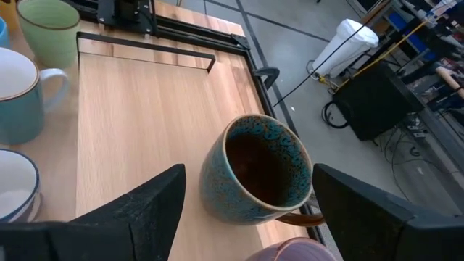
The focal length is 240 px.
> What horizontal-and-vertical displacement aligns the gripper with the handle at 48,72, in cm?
left 27.7 / up 1.7
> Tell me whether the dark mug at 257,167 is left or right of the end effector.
right
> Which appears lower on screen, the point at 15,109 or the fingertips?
the fingertips
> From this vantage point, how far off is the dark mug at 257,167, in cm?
28.9
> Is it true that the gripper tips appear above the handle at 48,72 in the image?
no
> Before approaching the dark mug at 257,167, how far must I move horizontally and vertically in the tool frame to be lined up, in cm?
right 2.1 / down 8.6
